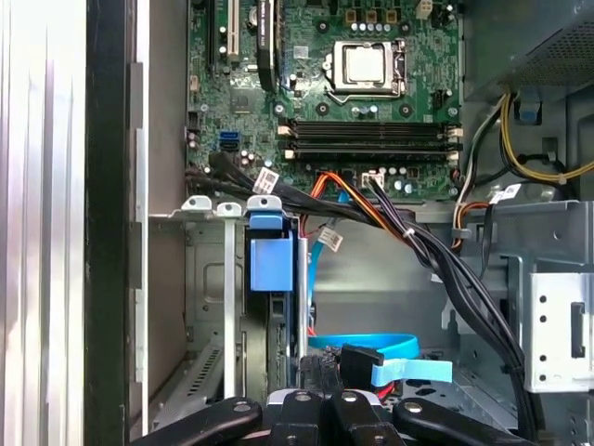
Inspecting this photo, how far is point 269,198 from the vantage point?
18.5cm

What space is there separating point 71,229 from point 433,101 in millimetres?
352

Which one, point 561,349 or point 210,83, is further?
point 210,83

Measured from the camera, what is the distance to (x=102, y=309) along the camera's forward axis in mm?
167

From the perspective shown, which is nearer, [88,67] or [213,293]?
[88,67]

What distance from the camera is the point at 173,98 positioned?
0.286m

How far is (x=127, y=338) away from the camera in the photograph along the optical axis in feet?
0.556

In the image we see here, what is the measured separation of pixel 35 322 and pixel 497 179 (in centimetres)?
45.2

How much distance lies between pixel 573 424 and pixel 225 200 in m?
0.285

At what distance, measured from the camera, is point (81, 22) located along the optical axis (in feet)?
1.112

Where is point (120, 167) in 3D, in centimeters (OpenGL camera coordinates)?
(-8.1, 2.7, -16.7)

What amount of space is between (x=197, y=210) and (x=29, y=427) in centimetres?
31.5

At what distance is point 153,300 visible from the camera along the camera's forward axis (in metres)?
0.244

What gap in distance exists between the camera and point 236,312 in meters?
0.193

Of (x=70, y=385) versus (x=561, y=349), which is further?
(x=70, y=385)

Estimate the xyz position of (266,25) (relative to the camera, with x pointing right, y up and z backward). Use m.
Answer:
(-0.021, 0.142, -0.258)

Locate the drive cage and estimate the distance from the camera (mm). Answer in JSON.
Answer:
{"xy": [230, 211], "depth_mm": 185}

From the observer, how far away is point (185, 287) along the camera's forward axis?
335mm
